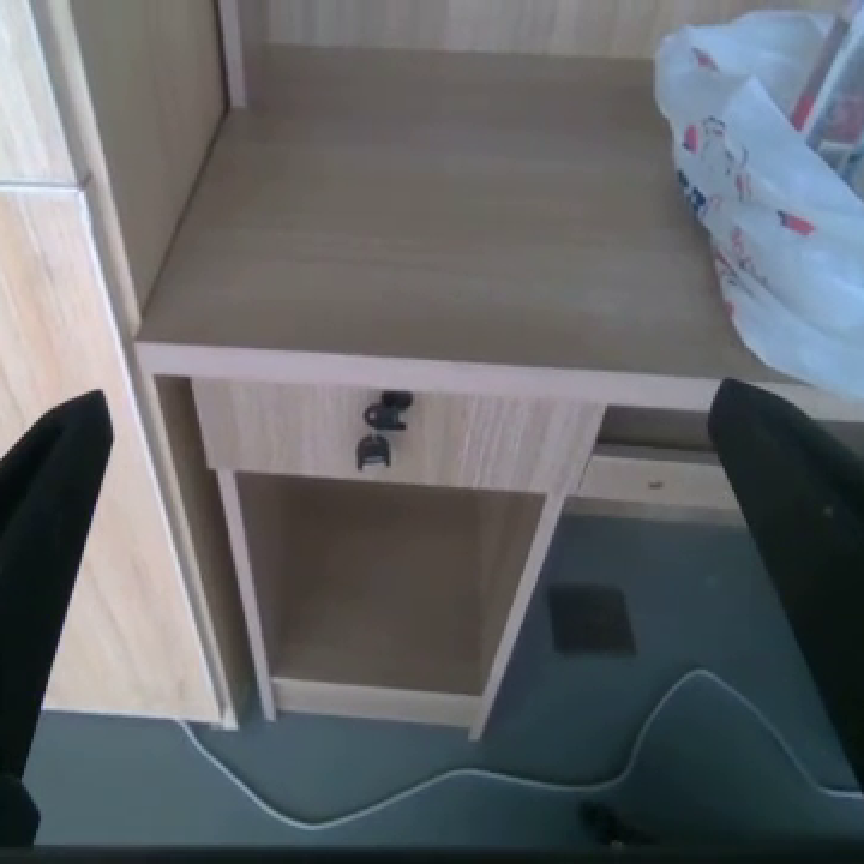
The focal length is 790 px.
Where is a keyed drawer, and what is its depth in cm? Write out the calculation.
Position in the image: (481, 442)
Opposite edges: (202, 425), (590, 449)
Size in pixels = √((590 - 202)² + (449 - 425)²) = 389 px
Physical size ≈ 28.1 cm
Depth = focal length × physical size / size in pixels = 790 × 28.1 / 389 = 57.1 cm
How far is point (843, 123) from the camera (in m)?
0.53
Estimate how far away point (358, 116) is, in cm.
69.2
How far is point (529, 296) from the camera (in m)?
0.54
